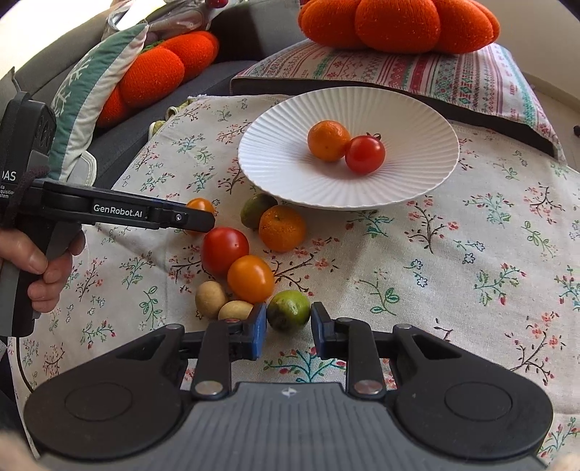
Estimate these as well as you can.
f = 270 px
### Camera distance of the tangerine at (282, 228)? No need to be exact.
20cm

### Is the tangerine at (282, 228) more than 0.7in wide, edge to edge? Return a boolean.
true

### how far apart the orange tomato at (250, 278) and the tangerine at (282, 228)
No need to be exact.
4cm

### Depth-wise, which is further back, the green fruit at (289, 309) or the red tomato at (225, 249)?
the red tomato

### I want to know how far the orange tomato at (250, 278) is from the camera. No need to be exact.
19cm

